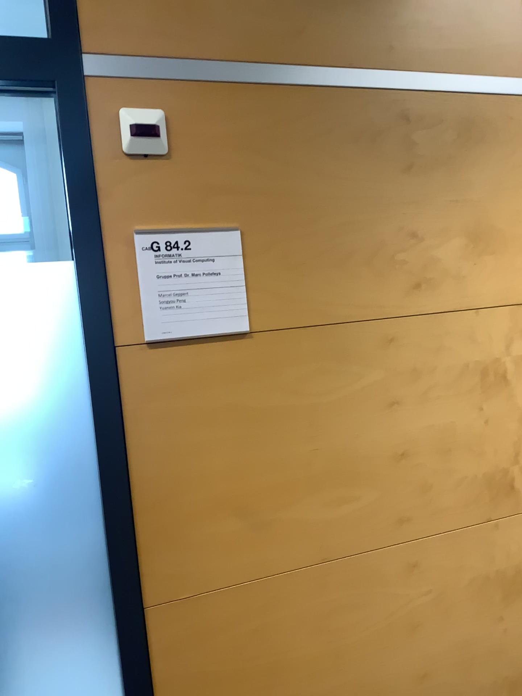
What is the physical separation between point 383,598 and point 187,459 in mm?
549

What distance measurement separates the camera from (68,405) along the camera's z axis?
1088 millimetres

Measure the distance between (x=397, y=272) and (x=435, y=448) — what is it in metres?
0.41

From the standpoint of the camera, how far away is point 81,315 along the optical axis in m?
1.08

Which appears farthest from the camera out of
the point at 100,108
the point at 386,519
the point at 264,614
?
the point at 386,519

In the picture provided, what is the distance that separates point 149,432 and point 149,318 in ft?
0.72

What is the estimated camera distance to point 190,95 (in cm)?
114

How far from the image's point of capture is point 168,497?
3.66 feet

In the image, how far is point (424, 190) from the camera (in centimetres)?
131

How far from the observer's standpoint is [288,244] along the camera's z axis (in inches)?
47.3

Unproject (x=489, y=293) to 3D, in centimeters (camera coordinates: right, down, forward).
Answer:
(54, -11, 137)

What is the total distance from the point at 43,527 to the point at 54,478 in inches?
3.5

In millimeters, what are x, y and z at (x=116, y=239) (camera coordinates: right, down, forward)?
(-268, -190, 1087)

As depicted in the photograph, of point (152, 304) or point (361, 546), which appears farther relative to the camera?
point (361, 546)

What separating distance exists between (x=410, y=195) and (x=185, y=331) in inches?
23.6

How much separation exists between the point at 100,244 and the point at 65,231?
70 millimetres

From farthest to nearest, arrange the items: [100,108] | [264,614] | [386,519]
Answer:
[386,519], [264,614], [100,108]

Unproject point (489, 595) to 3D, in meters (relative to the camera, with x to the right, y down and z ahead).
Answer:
(0.54, 0.60, 1.37)

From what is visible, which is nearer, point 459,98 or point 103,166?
point 103,166

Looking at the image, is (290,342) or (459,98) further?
(459,98)

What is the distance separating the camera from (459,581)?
4.40ft

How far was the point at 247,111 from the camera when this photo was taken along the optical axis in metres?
1.18

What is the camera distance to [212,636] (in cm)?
114
